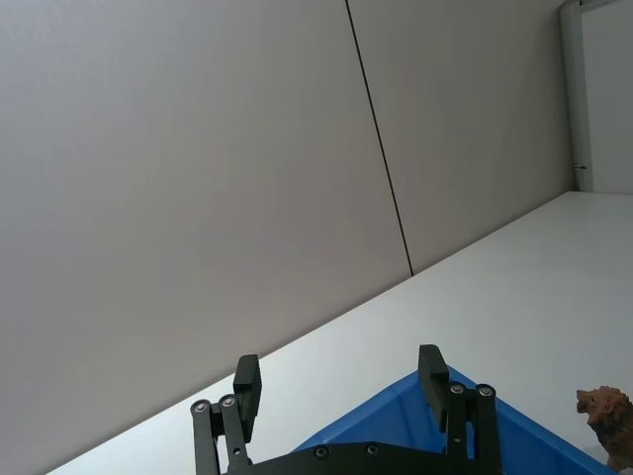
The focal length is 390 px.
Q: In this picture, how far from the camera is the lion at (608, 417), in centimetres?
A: approximately 26.1 centimetres
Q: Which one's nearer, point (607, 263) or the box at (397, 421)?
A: the box at (397, 421)
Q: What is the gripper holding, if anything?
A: The gripper's jaws are open and it isn't holding anything.
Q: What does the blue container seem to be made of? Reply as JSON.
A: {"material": "plastic"}
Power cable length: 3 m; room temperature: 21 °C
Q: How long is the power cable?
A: The power cable is 3 m long.
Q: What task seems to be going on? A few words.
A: Possibly sorting toys or objects
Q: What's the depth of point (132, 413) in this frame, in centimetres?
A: approximately 48.2 centimetres
